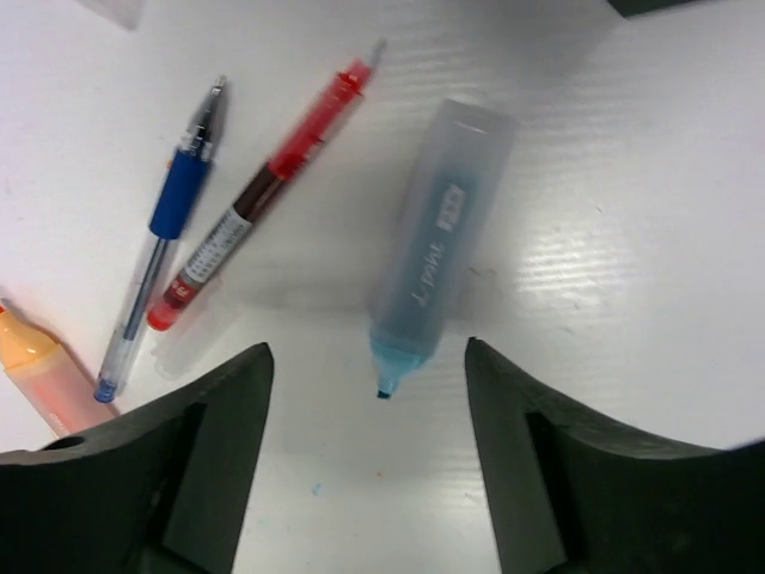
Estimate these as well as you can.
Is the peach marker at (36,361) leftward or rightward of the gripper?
left

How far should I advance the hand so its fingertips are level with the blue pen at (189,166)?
4.0cm

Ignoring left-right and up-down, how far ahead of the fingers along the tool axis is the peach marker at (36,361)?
1.3cm

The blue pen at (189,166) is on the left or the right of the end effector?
left

